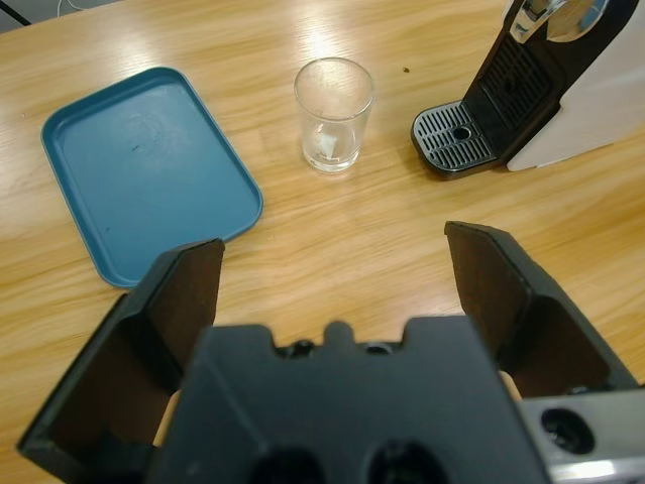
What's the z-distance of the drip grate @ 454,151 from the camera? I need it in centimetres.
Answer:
32.5 cm
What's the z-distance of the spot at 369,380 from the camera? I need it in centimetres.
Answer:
4.7 cm
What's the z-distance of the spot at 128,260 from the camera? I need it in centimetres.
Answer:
29.9 cm
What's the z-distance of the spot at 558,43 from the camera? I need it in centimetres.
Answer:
22.6 cm
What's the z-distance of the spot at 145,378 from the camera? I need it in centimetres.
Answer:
7.7 cm
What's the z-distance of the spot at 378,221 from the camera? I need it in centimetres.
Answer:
32.3 cm
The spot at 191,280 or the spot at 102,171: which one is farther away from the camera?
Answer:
the spot at 102,171
